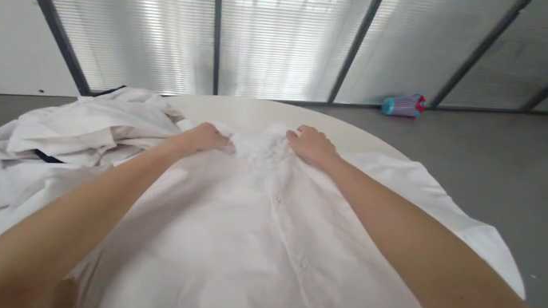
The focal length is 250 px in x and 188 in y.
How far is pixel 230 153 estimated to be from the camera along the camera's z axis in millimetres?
422

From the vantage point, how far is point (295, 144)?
1.541 feet

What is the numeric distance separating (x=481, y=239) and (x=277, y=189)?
289 mm

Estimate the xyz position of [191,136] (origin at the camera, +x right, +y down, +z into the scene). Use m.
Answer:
(-0.115, -0.032, 0.337)

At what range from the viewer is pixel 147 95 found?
1.742 feet

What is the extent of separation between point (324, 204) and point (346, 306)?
0.524 feet

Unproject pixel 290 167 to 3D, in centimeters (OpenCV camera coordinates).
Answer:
(2.7, 3.2, 44.7)

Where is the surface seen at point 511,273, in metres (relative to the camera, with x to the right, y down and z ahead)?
(0.313, 0.211, 0.381)

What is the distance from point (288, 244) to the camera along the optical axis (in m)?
0.332

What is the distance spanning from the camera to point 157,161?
0.291 meters

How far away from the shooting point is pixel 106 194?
0.778ft

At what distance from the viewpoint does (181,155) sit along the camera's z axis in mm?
329

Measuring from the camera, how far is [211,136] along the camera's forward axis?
1.262 feet

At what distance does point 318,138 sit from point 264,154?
0.101m

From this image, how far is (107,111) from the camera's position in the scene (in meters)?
0.399
